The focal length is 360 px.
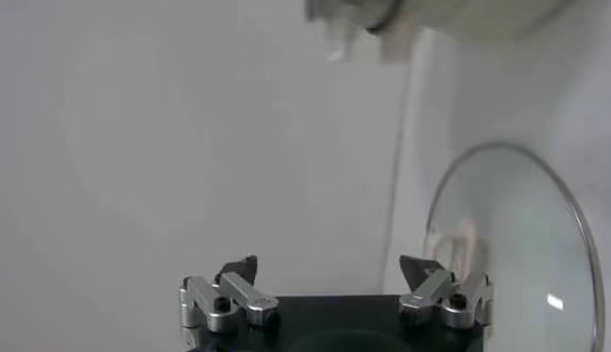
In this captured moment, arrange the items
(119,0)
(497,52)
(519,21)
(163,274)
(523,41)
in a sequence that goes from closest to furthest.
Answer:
(519,21) < (523,41) < (497,52) < (119,0) < (163,274)

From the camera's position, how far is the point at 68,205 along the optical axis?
631 millimetres

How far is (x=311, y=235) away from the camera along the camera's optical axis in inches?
26.87

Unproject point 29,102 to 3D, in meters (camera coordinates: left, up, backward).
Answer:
(0.464, 0.123, -0.599)

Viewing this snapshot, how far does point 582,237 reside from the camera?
272 millimetres

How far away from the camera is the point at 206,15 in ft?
2.010

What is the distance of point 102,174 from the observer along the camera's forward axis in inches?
24.78

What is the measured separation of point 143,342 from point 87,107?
0.446 m

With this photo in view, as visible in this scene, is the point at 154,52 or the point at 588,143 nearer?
the point at 588,143

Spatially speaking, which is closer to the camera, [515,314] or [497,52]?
[515,314]

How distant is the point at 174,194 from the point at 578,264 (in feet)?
1.931

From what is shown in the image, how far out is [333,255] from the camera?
69.2 centimetres

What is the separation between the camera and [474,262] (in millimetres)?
367

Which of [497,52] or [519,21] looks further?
[497,52]

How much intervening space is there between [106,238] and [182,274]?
0.492ft

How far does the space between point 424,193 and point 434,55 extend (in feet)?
0.717

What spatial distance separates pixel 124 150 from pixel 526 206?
2.001ft

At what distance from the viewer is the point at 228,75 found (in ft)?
2.064

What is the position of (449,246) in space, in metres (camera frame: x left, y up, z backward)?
(-0.154, -0.075, -0.375)

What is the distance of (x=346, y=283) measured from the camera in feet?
2.304

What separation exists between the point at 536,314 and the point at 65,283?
73.5 cm

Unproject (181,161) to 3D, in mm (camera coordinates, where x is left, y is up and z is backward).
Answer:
(223, 25, -641)

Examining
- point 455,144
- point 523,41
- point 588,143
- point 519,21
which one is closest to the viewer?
point 588,143
